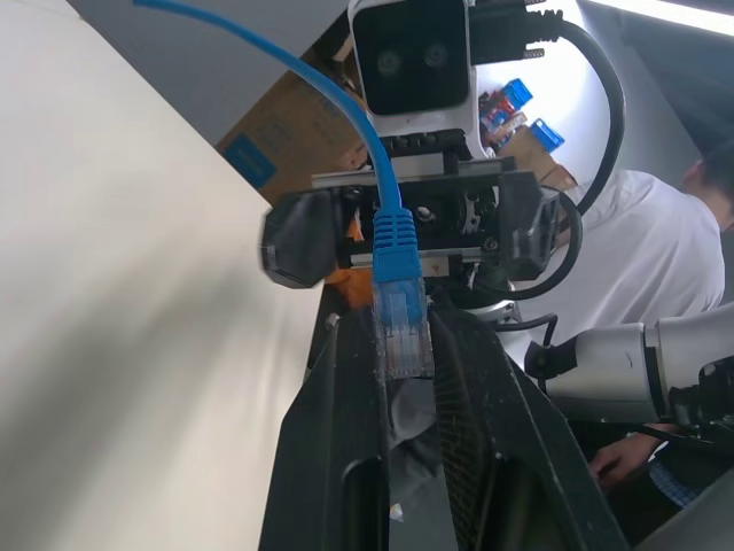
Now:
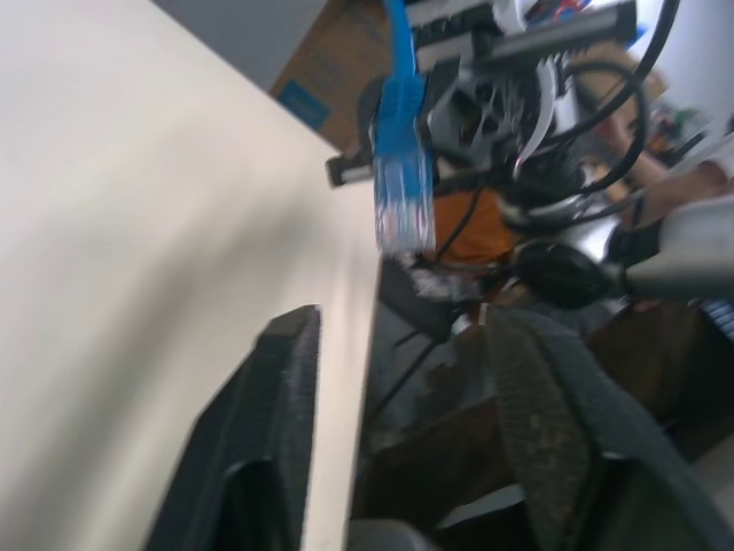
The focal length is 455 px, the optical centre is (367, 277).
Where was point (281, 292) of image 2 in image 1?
[207, 362]
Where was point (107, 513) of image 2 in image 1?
out of view
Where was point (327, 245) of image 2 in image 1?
[260, 312]
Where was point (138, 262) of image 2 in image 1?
[54, 322]
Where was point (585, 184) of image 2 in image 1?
[511, 291]
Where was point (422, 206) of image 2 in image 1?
moved
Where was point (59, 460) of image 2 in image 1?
out of view
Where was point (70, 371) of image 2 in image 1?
out of view
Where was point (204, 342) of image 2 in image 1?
[117, 418]
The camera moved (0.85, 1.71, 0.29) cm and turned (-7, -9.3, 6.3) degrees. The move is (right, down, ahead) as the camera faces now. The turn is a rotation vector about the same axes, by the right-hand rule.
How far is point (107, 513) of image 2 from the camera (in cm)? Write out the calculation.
Match in image 1: out of view, so can't triangulate
Depth by eye ≈ 15.7 cm
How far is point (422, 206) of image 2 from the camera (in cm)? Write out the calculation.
Match in image 1: it moved, so can't triangulate
Depth by eye ≈ 9.3 cm
